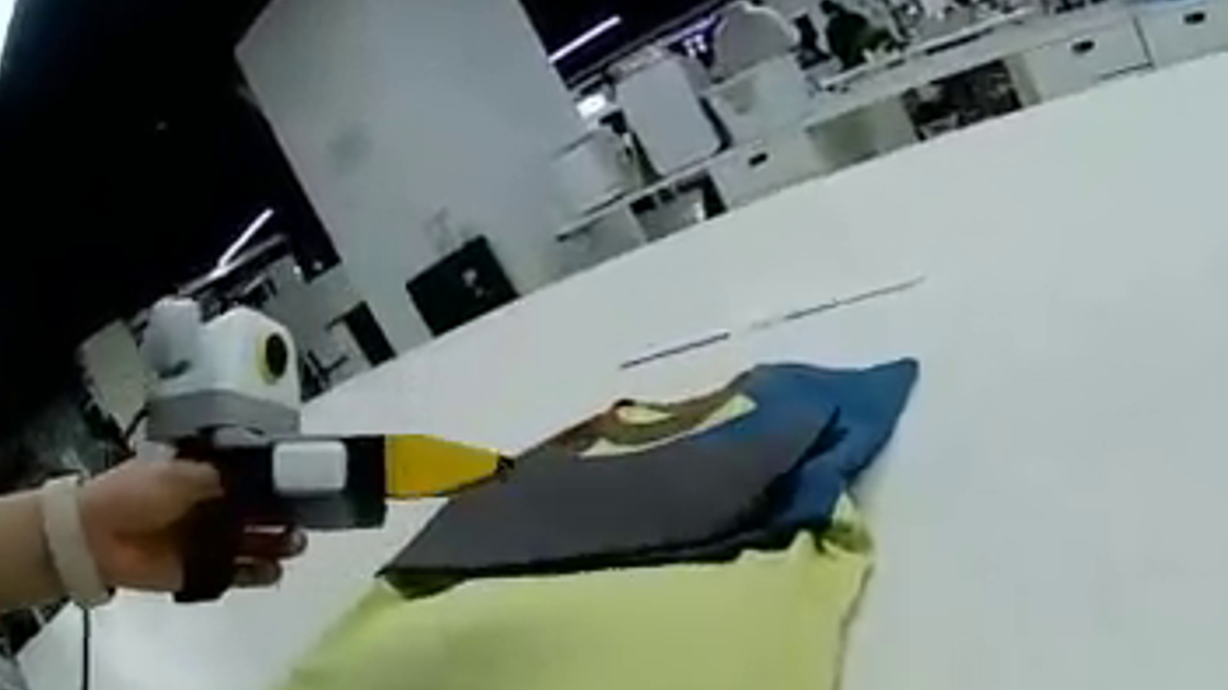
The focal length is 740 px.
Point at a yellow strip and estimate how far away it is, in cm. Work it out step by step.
Pixel: (428, 464)
Endpoints: (386, 467), (505, 467)
Size in the image = 505 − 386 = 119 px
Actual size ≈ 5.3 cm
Depth = focal length × actual size / size in the image = 740 × 5.3 / 119 = 33.0 cm
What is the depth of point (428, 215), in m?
2.998
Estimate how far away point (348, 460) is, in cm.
29.7
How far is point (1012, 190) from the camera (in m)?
0.605
